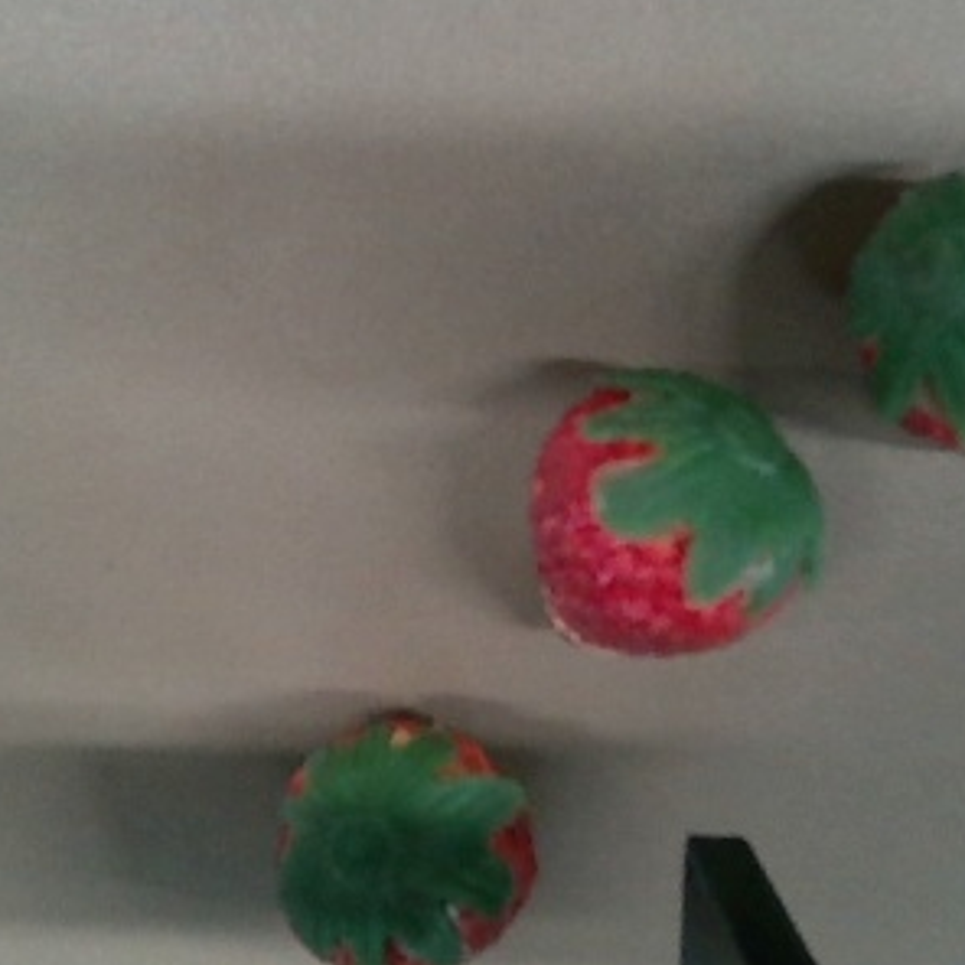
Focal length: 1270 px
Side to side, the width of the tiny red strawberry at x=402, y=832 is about 3.0 cm.
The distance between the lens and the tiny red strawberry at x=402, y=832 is 14.3 cm.
